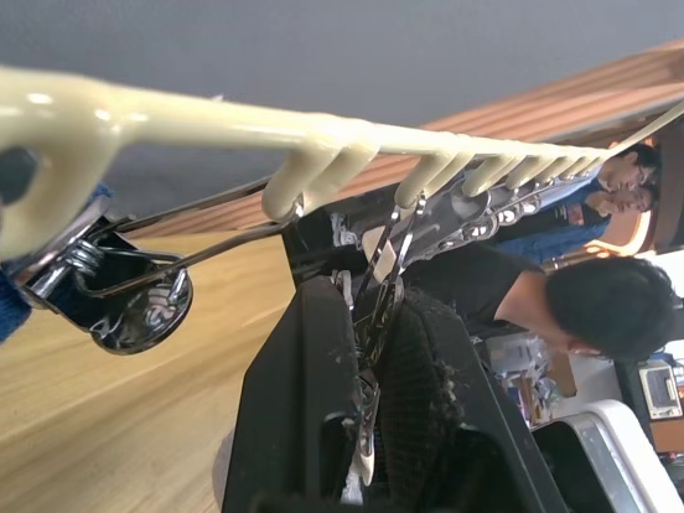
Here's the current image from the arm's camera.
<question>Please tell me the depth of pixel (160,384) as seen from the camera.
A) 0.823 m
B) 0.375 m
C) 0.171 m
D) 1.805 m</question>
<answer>B) 0.375 m</answer>
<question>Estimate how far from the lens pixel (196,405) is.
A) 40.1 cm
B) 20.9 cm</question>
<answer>A) 40.1 cm</answer>
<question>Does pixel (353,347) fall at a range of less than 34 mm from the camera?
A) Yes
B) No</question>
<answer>B) No</answer>
